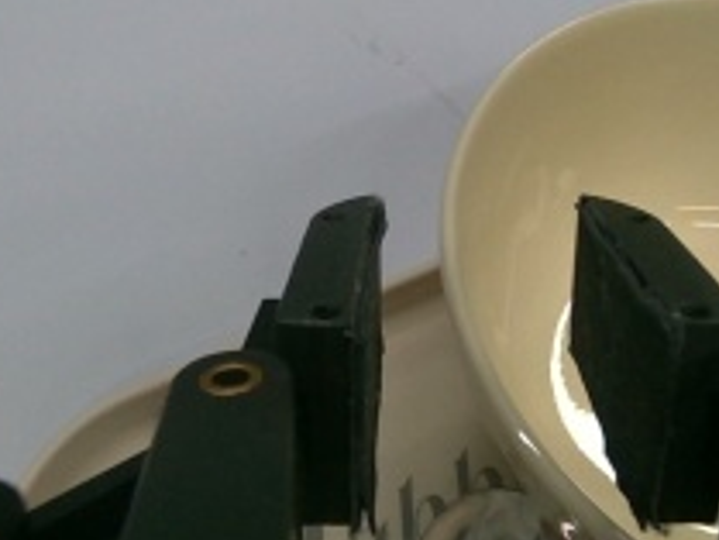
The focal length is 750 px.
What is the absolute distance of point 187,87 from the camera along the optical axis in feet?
0.724

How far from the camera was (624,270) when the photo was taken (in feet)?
0.257

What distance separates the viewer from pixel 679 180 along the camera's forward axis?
0.165m

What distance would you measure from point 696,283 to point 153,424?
0.400 feet

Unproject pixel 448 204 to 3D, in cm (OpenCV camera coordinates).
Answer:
(1.4, -1.0, 11.6)

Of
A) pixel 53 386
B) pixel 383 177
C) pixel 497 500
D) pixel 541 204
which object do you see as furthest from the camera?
pixel 383 177

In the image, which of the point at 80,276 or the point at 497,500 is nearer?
the point at 497,500

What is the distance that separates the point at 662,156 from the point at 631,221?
85 millimetres

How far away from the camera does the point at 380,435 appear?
16.4 centimetres

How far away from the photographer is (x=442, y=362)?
0.172m

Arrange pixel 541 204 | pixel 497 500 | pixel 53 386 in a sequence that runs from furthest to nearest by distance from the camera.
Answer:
pixel 53 386, pixel 541 204, pixel 497 500

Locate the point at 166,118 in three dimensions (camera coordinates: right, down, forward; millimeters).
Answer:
(-55, -44, 215)

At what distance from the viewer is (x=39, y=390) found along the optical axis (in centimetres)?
17.3

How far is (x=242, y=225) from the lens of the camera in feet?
0.640

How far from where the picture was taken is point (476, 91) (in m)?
0.218

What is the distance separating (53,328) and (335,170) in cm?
8.1

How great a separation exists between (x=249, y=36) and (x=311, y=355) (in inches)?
7.15

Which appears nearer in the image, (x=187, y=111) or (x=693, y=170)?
(x=693, y=170)

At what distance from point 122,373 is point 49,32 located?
0.399 feet

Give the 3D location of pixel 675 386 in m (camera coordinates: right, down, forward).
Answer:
(0.029, 0.011, 0.068)

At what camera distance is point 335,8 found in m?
0.238

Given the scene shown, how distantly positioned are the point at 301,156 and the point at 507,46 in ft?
0.251

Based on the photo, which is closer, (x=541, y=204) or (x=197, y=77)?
(x=541, y=204)
